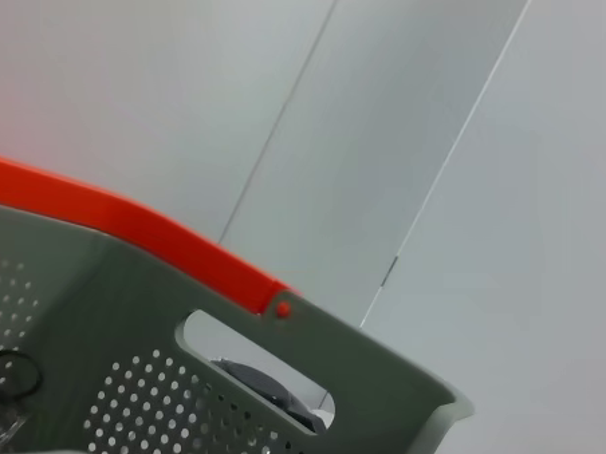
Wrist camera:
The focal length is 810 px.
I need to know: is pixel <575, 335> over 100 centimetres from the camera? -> nope
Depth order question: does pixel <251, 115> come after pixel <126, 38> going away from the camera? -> yep
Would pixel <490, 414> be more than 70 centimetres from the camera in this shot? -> yep
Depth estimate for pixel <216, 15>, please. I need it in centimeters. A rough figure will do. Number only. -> 55
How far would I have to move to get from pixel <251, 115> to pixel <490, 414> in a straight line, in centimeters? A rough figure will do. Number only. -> 47
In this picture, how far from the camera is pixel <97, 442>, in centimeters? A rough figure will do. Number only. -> 49
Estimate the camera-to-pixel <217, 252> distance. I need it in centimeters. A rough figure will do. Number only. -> 48
